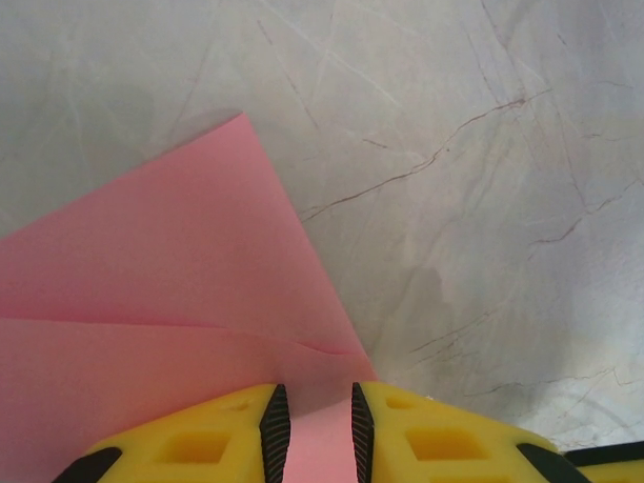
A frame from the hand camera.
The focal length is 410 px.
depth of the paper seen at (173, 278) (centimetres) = 7.3
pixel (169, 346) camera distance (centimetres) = 7.5
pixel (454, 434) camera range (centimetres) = 7.0
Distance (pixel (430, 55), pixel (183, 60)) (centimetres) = 5.7
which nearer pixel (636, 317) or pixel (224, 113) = pixel (224, 113)
